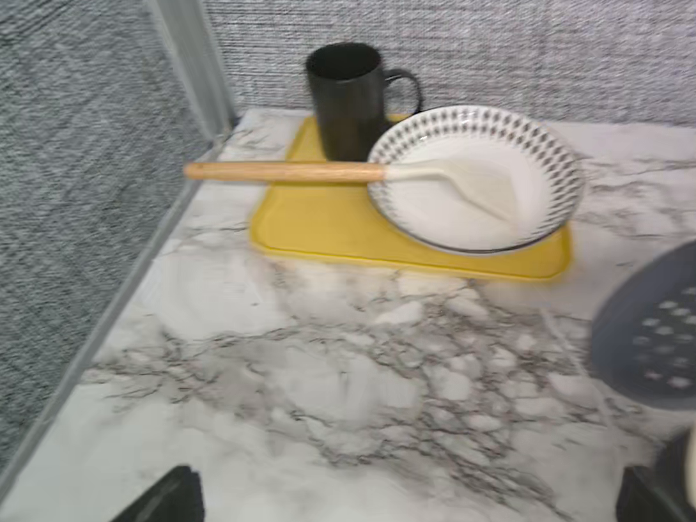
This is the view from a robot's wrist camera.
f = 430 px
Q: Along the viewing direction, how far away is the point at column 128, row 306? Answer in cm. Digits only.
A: 39.5
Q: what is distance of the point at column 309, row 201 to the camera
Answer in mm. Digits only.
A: 436
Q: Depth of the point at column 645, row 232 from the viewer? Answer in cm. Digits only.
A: 36.6
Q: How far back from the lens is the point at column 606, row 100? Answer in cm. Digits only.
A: 48.2
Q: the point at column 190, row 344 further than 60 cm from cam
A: no
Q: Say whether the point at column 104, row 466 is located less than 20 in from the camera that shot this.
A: yes
